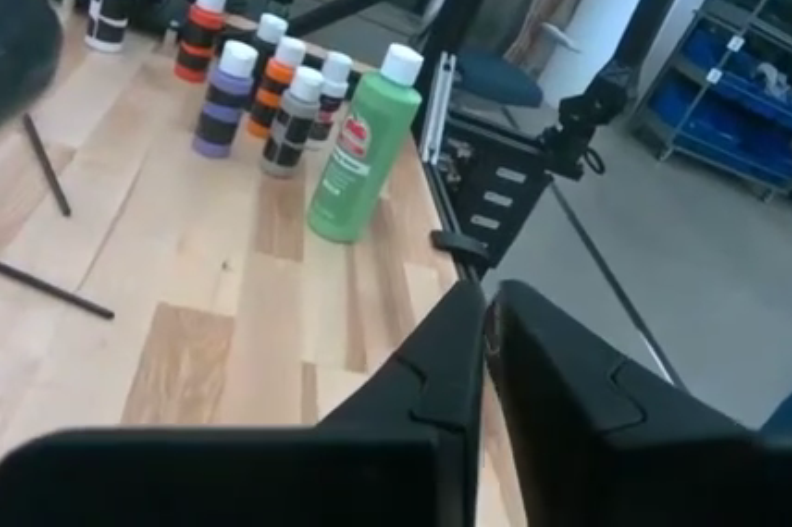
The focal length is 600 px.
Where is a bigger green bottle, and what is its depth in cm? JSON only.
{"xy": [385, 104], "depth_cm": 44.6}
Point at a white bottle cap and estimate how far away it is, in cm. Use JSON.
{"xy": [406, 61], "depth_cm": 44.4}
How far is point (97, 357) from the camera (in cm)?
31.4
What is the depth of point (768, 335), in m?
2.952
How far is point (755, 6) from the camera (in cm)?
462.7
